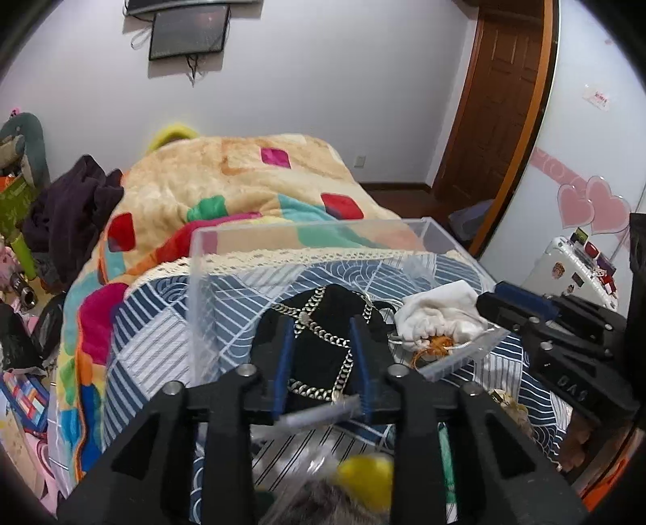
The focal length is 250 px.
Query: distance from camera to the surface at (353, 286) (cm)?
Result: Somewhere near 27.3 centimeters.
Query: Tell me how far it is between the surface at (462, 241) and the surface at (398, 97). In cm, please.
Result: 115.4 centimeters or so.
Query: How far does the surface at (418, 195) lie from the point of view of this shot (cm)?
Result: I'd estimate 212.5 centimeters.
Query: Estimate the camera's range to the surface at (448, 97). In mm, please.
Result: I'd say 1619 millimeters.
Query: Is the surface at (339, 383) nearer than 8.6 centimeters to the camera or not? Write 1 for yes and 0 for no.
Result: 0
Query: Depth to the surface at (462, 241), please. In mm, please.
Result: 1591 millimeters from the camera.
